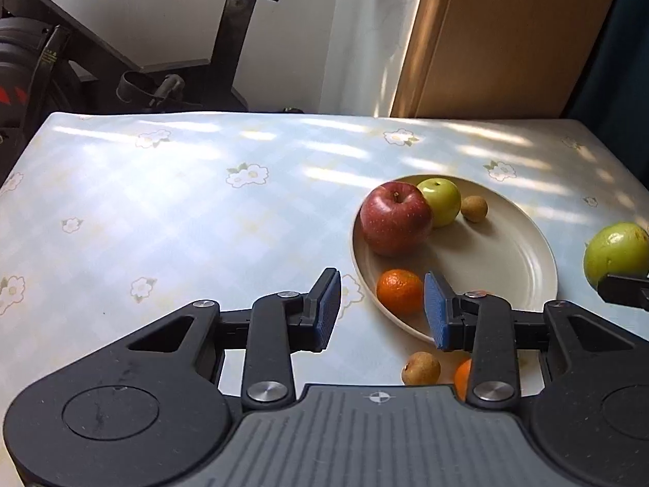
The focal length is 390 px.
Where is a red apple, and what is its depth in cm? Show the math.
Pixel: (397, 218)
Edges: (362, 237), (425, 200)
Span in pixels = √((425 − 362)² + (237 − 200)²) = 73 px
Actual span ≈ 5.9 cm
Depth = focal length × actual span / span in pixels = 390 × 5.9 / 73 = 31.5 cm
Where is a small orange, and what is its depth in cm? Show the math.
Pixel: (401, 292)
Edges: (399, 268), (399, 317)
Span in pixels = 317 − 268 = 49 px
Actual span ≈ 3.7 cm
Depth = focal length × actual span / span in pixels = 390 × 3.7 / 49 = 29.4 cm
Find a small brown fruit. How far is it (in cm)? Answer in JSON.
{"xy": [421, 367], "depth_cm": 24.4}
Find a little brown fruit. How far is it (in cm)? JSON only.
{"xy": [474, 208], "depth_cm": 37.9}
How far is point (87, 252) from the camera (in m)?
0.27
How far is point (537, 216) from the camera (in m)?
0.42
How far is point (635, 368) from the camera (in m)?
0.06
